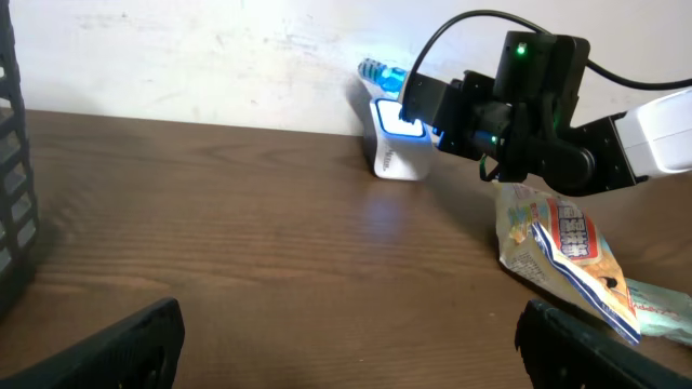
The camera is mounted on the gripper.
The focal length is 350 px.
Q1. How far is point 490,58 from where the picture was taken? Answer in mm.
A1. about 620 millimeters

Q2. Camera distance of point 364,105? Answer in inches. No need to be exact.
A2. about 24 inches

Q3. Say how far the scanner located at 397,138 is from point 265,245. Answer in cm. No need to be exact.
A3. about 24 centimeters

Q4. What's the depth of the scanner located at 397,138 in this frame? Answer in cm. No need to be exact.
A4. about 50 centimeters

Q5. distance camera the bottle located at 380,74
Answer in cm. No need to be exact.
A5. about 50 centimeters

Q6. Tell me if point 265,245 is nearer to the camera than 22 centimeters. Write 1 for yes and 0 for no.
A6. 0

